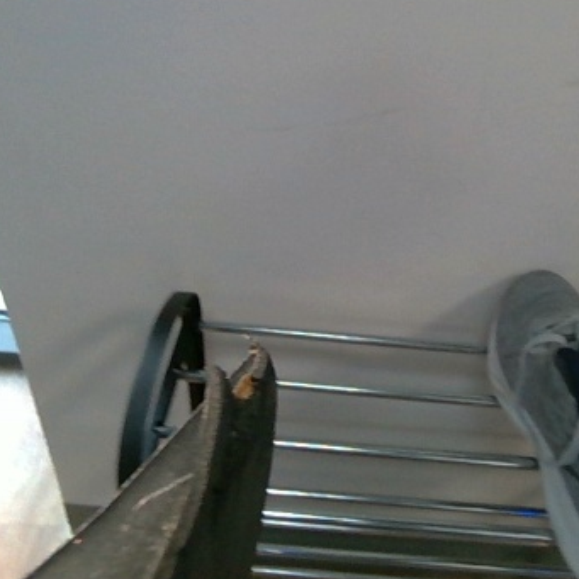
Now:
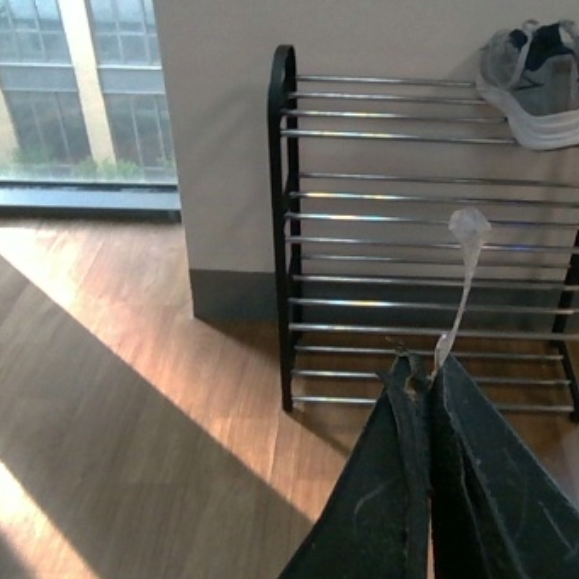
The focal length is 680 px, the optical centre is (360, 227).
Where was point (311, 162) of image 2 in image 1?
hidden
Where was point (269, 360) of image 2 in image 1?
hidden
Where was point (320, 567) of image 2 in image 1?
on the gripper
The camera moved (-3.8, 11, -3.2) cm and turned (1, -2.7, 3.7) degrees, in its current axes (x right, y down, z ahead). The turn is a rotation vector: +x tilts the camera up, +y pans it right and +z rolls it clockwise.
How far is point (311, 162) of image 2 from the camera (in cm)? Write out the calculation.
In image 1: hidden, so can't triangulate
Depth ≈ 106.8 cm
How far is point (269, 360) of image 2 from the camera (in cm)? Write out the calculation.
In image 1: hidden, so can't triangulate
Depth ≈ 112.5 cm
